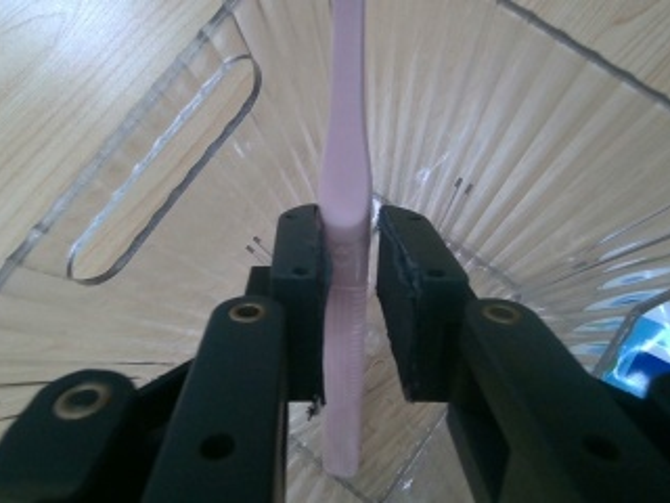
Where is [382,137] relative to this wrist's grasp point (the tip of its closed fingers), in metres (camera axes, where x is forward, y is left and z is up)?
(0.082, -0.014, 0.051)

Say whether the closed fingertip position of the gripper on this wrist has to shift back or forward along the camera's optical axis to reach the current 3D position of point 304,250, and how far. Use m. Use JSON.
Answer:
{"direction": "back", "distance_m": 0.024}

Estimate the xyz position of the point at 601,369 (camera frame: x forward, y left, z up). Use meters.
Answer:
(0.155, -0.090, -0.040)

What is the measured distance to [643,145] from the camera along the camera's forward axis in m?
0.183

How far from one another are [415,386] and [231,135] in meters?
0.153

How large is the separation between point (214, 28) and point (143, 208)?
95 millimetres

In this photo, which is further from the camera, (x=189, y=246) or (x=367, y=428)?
(x=189, y=246)

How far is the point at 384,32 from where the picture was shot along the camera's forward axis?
0.206 m

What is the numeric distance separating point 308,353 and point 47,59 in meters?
0.230

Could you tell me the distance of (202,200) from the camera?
0.642 ft

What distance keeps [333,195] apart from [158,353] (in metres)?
0.121

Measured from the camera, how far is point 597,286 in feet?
0.563

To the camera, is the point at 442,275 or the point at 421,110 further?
the point at 421,110

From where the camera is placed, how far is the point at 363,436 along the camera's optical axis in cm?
16.6

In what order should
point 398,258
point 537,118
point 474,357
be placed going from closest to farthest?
point 474,357
point 398,258
point 537,118

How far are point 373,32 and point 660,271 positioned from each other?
15.2 centimetres

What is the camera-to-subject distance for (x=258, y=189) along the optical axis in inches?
7.64

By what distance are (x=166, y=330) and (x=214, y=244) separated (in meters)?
0.040

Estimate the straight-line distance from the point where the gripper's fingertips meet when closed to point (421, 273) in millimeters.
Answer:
32

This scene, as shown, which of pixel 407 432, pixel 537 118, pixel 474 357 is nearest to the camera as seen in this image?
pixel 474 357

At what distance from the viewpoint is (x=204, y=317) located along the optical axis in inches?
7.21

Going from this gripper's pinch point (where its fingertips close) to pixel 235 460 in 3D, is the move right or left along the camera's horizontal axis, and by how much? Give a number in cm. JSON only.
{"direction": "left", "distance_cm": 1.7}

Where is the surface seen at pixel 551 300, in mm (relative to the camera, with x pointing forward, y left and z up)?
(172, -81, -18)

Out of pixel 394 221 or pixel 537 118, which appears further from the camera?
pixel 537 118

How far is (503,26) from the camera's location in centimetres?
20.1

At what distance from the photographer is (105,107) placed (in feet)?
0.697

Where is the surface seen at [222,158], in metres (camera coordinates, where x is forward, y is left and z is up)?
(0.200, 0.050, 0.041)
